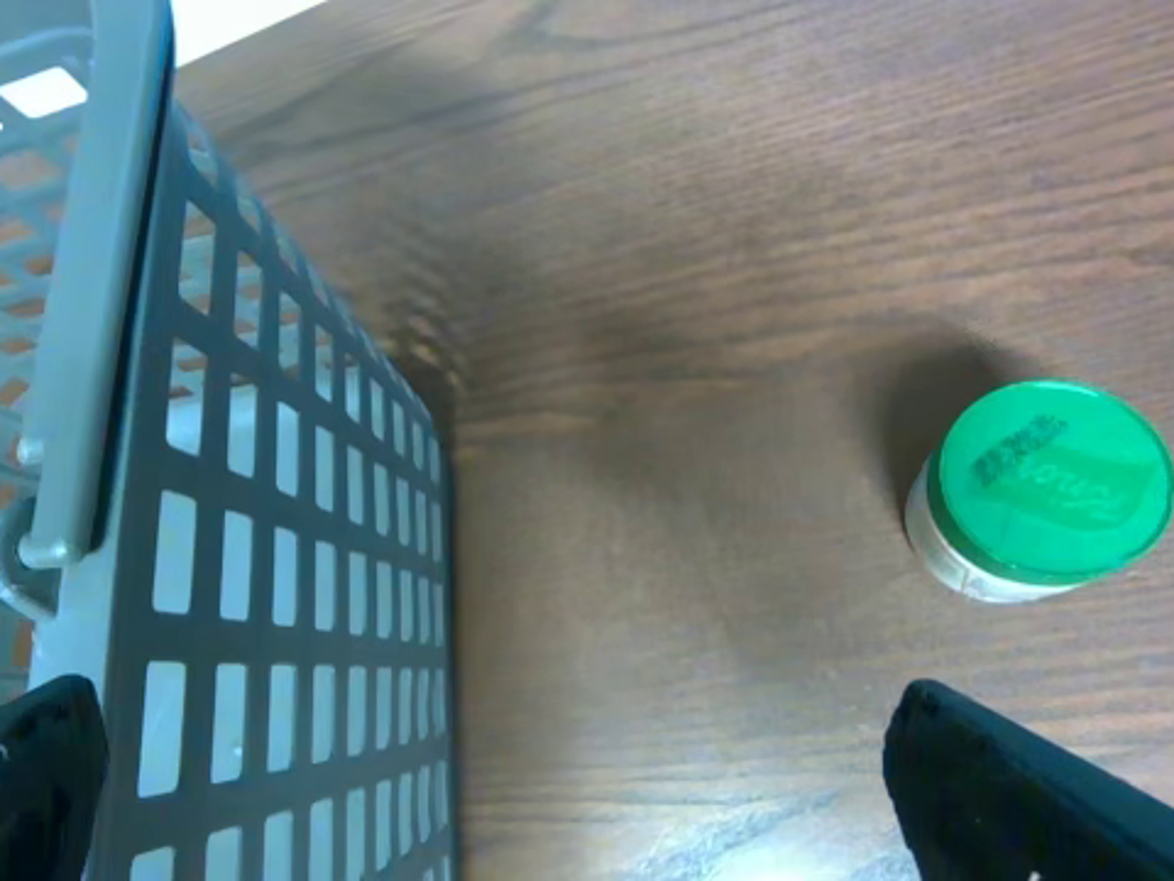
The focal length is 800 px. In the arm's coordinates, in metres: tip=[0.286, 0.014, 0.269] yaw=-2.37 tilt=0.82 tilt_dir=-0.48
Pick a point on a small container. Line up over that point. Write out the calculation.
Small container: pixel (1043, 493)
Where the gripper would land: (694, 709)
Offset right in the picture ≈ 0.121 m
Offset up in the picture ≈ 0.067 m
Picture right, in the arm's axes = (cos(yaw), sin(yaw)) = (cos(-2.37), sin(-2.37)) = (-0.717, -0.697)
Picture up, in the arm's axes = (-sin(yaw), cos(yaw)) = (0.697, -0.717)
Move = offset right · picture right + offset up · picture up = 0.121 · (-0.717, -0.697) + 0.067 · (0.697, -0.717) = (-0.040, -0.132) m
Target = tip + move = (0.286, 0.014) + (-0.040, -0.132) = (0.246, -0.118) m
Distance to move = √((-0.040)² + (-0.132)²) = 0.138 m
Already lined up (within 0.02 m)? 0.138 ≥ 0.02, so no
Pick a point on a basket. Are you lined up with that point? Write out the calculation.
Basket: pixel (64, 405)
Where the gripper would land: (694, 709)
Offset right in the picture ≈ -0.073 m
Offset up in the picture ≈ 0.048 m
Picture right, in the arm's axes = (cos(yaw), sin(yaw)) = (cos(-2.37), sin(-2.37)) = (-0.717, -0.697)
Picture up, in the arm's axes = (-sin(yaw), cos(yaw)) = (0.697, -0.717)
Move = offset right · picture right + offset up · picture up = -0.073 · (-0.717, -0.697) + 0.048 · (0.697, -0.717) = (0.086, 0.016) m
Target = tip + move = (0.286, 0.014) + (0.086, 0.016) = (0.372, 0.030) m
Distance to move = √(0.086² + 0.016²) = 0.087 m
Lined up (within 0.02 m)? 0.087 ≥ 0.02, so no
